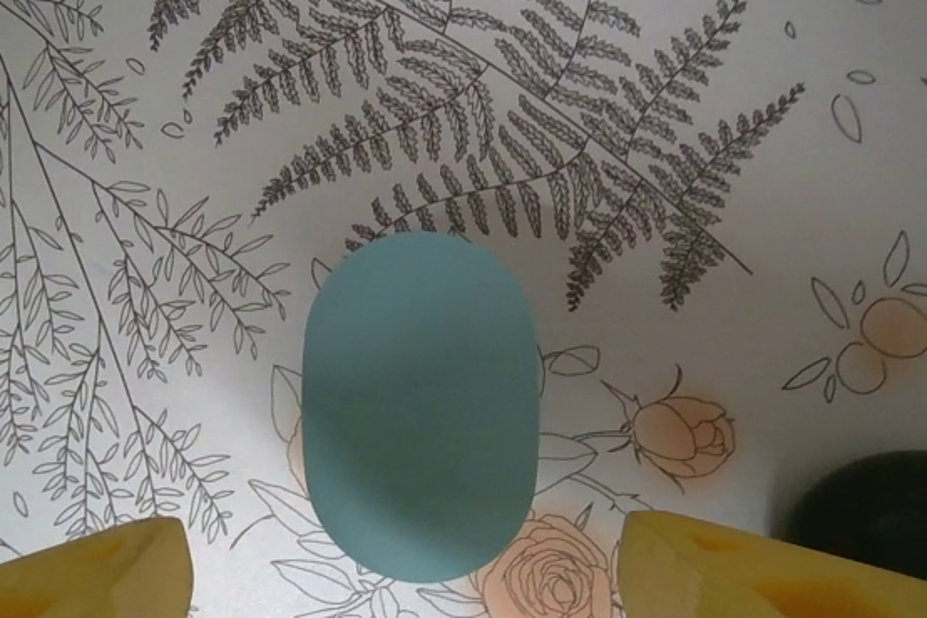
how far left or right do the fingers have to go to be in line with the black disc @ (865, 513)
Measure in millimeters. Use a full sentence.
The lateral offset of the black disc @ (865, 513) from the gripper fingertips is 77 millimeters right.
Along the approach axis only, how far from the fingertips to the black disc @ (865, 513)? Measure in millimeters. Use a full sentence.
The fingertips would draw even with the black disc @ (865, 513) after a forward move of 12 millimeters.
